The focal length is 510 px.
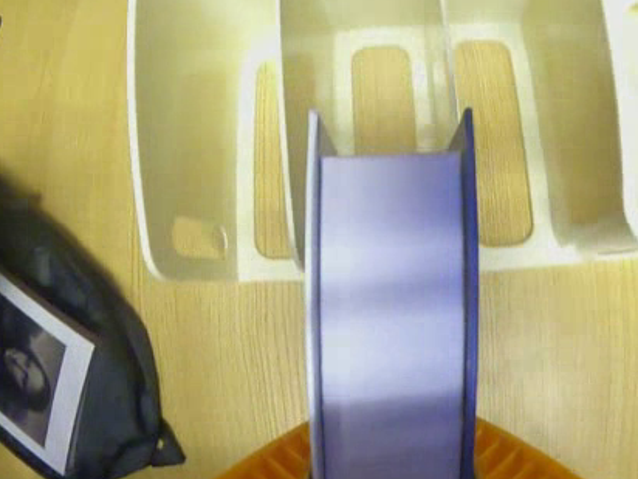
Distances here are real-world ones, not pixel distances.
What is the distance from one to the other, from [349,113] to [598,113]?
0.203 m

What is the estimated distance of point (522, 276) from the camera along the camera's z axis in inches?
13.58

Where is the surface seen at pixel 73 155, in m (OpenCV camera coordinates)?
(-0.242, -0.089, 0.439)

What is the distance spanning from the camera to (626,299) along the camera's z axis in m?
0.321

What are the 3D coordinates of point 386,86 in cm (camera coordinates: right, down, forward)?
(5.1, -13.7, 37.1)

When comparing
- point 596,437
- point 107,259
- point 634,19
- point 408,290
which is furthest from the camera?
point 107,259

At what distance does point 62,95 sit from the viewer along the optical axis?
1.482 ft

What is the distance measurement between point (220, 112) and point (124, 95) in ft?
0.452

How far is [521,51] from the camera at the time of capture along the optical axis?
1.122ft

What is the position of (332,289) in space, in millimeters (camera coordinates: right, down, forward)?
(3, 13, 113)

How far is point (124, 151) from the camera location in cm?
42.6

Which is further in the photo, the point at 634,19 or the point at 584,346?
the point at 584,346

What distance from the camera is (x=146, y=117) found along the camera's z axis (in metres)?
0.268

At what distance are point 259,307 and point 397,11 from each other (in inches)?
11.00

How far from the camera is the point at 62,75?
45.5cm

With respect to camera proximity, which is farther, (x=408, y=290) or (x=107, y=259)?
(x=107, y=259)

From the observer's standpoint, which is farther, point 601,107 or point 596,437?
point 596,437

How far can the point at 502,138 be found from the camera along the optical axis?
0.348m

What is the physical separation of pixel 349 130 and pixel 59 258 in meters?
0.280

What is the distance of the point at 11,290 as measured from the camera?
14.96 inches

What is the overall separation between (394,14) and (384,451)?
35.0 centimetres

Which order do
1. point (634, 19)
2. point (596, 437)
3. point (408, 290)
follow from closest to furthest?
1. point (408, 290)
2. point (634, 19)
3. point (596, 437)

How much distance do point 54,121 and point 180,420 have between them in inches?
13.78
